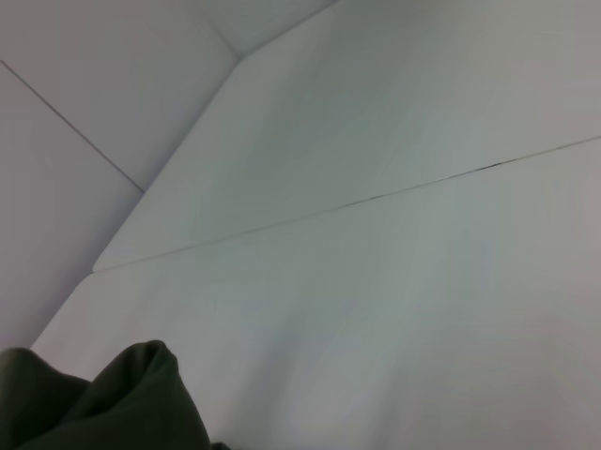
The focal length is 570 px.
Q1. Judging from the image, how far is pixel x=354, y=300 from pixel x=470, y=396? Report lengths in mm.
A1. 138 millimetres

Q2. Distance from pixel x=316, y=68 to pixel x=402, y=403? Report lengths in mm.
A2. 647 millimetres

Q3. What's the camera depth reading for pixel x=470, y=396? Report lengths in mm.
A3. 317 millimetres

